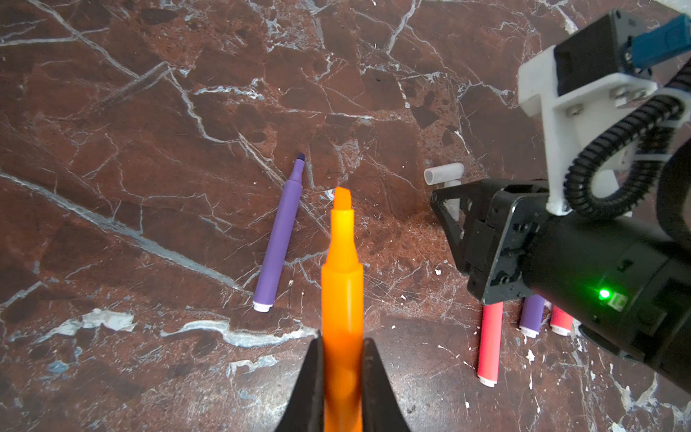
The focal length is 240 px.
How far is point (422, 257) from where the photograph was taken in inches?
9.11

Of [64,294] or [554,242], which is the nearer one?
[554,242]

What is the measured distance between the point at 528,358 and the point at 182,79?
1.327 ft

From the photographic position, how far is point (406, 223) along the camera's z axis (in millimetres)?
232

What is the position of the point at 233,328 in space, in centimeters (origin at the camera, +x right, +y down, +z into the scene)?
(-8.6, 8.3, 18.8)

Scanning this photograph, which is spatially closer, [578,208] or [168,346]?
[578,208]

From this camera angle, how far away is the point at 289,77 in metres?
0.225

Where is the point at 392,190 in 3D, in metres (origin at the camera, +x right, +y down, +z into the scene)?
(0.046, -0.022, 0.233)

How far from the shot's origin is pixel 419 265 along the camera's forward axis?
230 mm

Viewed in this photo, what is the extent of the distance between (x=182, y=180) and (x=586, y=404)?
1.440ft

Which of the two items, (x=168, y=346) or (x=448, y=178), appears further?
(x=448, y=178)

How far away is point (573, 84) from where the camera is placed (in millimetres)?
124

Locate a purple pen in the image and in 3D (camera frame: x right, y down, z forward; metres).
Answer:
(278, 239), at (-0.052, 0.019, 0.193)

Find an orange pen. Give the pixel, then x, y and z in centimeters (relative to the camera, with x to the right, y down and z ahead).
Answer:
(342, 280), at (-0.1, 2.0, 7.9)

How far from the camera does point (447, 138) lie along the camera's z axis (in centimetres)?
25.6

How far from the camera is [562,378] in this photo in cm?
24.9

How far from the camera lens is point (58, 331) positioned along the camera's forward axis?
165mm

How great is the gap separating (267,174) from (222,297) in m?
0.100
